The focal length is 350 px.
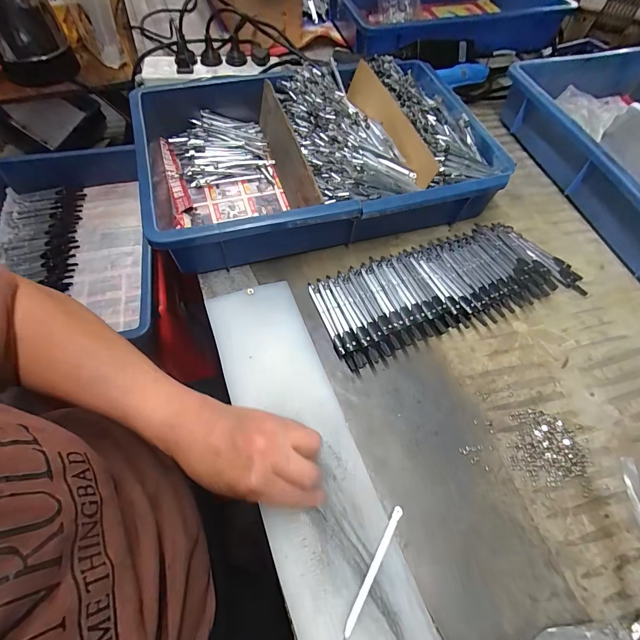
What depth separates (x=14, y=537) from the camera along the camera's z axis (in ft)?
0.56

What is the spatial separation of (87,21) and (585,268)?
95.6 centimetres

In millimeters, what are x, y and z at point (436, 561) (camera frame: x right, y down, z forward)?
(92, 192, 276)

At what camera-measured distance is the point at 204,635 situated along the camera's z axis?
0.992ft

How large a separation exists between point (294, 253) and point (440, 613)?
1.185 feet

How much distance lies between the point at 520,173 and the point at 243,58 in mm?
471

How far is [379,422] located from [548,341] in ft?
0.70

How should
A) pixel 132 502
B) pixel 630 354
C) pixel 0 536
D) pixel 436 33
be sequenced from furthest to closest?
1. pixel 436 33
2. pixel 630 354
3. pixel 132 502
4. pixel 0 536

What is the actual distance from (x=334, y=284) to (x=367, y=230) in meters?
0.08

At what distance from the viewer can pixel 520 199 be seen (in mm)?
491

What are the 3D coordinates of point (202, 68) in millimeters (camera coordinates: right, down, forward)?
(-186, -397, 549)

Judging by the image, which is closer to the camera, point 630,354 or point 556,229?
point 630,354

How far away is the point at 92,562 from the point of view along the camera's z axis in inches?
7.91

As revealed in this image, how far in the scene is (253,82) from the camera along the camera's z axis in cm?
47.5

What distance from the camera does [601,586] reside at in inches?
10.71

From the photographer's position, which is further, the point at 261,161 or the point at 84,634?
the point at 261,161

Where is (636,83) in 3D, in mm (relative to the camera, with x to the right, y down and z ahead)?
(514, -383, 564)

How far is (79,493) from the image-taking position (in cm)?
21.1

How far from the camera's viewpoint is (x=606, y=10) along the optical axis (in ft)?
3.82

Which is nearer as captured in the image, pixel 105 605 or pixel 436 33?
pixel 105 605

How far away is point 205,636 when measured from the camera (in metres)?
0.30

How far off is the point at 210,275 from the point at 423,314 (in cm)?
24.3

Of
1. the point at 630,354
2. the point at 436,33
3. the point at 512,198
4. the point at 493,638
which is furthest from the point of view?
the point at 436,33
